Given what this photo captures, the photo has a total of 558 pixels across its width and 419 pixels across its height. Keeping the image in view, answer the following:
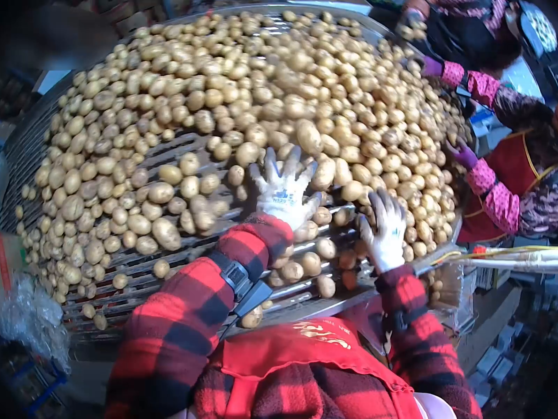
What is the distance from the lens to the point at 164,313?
21.7 cm

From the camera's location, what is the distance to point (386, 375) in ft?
0.540

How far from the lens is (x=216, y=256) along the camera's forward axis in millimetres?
333

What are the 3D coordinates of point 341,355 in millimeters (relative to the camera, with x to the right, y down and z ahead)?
(69, 164, 194)

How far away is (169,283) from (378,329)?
39.5 cm

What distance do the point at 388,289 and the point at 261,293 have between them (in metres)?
0.238

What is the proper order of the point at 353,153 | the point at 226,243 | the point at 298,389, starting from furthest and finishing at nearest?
the point at 353,153, the point at 226,243, the point at 298,389

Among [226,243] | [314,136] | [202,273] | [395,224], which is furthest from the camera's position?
[314,136]

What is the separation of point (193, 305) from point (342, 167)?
0.408 metres

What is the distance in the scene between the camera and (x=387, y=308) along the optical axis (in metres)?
0.346

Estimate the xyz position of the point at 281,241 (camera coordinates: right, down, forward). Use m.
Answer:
(0.004, 0.053, 0.356)

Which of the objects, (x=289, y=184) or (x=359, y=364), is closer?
(x=359, y=364)

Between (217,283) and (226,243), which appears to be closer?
(217,283)

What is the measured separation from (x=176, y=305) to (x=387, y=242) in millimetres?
369

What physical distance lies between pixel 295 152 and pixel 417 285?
0.360m

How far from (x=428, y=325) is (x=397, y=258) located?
0.494ft

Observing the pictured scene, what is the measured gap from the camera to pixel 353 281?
517mm

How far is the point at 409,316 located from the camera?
299 millimetres

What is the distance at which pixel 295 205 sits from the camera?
397 mm

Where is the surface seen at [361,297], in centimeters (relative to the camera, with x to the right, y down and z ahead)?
(20.9, 22.3, 48.5)

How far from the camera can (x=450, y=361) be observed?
175mm

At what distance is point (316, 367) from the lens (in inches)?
6.99

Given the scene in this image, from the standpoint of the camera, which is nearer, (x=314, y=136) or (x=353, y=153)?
(x=314, y=136)
